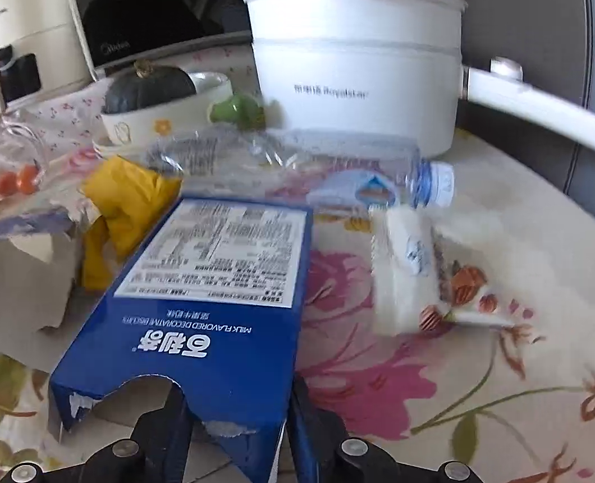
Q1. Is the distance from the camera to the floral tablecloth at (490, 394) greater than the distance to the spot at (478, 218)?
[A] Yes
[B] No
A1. B

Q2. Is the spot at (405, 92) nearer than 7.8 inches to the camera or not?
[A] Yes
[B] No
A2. B

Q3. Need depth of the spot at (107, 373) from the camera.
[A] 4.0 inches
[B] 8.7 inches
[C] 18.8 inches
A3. A

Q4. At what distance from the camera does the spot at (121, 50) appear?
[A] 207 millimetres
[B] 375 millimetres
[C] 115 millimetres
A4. B

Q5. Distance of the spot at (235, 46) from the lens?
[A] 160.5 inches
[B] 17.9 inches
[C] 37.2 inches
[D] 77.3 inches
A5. B

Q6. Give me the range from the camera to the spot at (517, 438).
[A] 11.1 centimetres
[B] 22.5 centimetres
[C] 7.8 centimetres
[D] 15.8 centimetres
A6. A

